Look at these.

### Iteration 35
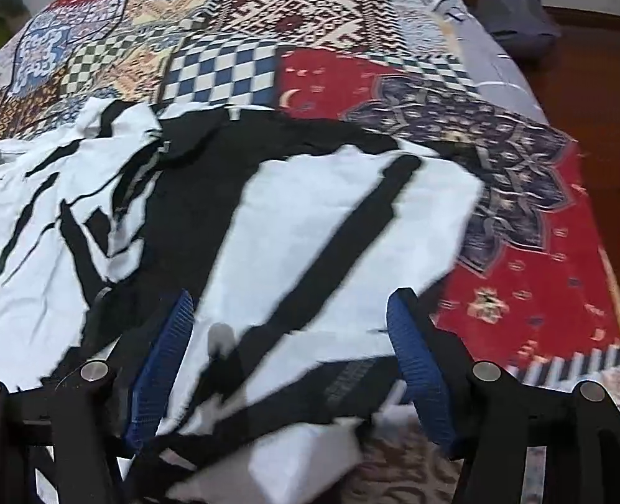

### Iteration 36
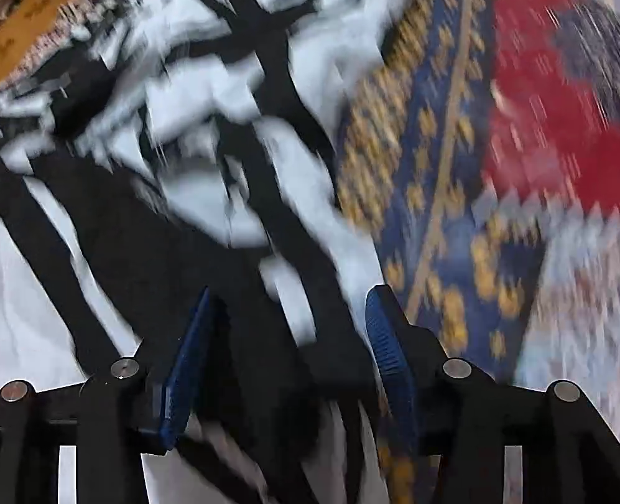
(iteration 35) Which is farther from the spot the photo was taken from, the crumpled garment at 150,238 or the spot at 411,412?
the crumpled garment at 150,238

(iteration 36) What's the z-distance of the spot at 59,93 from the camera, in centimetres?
22.8 centimeters

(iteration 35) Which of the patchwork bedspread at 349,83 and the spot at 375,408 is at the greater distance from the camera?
the patchwork bedspread at 349,83

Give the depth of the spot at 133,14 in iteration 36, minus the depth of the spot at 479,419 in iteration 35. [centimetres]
18.7 centimeters

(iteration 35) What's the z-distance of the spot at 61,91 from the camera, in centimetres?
39.4 centimeters

